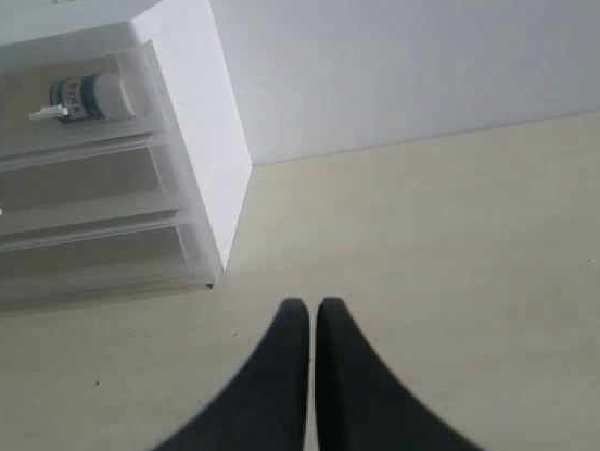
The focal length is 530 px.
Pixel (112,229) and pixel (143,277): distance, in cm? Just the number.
5.9
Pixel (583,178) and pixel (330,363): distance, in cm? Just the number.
54.2
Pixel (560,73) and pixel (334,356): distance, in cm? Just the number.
66.8
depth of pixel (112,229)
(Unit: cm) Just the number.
48.9
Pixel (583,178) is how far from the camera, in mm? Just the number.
544
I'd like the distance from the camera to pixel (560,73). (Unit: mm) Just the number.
642
